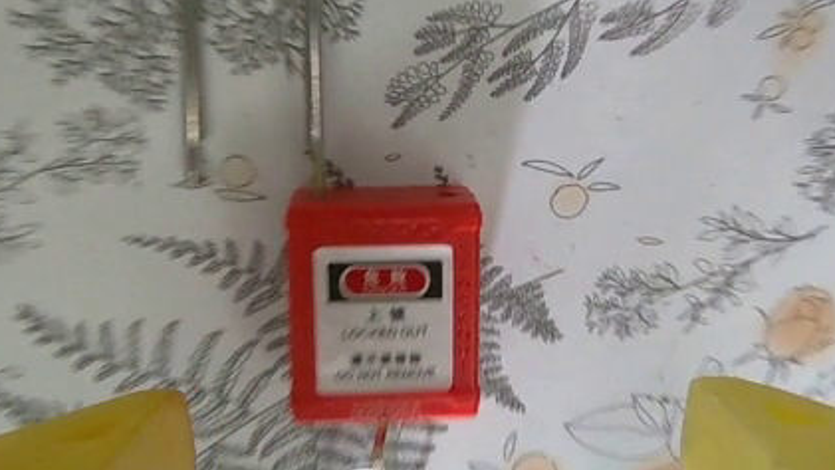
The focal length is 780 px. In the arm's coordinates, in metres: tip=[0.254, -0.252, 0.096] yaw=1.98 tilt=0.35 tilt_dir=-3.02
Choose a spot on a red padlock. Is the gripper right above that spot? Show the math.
Red padlock: pixel (381, 302)
Where the gripper would land: (404, 281)
Offset right in the picture ~ -0.004 m
Offset up in the picture ~ -0.005 m
Picture right, in the arm's axes = (cos(yaw), sin(yaw)) = (cos(1.98), sin(1.98)) = (-0.398, 0.917)
Picture up, in the arm's axes = (-sin(yaw), cos(yaw)) = (-0.917, -0.398)
Move = offset right * picture right + offset up * picture up = -0.004 * (-0.398, 0.917) + (-0.005) * (-0.917, -0.398) = (0.006, -0.002) m
New position = tip + move = (0.254, -0.252) + (0.006, -0.002) = (0.260, -0.254) m
Distance to move = sqrt(0.006**2 + (-0.002)**2) = 0.006 m
Lined up (within 0.02 m)? 0.006 < 0.02, so yes
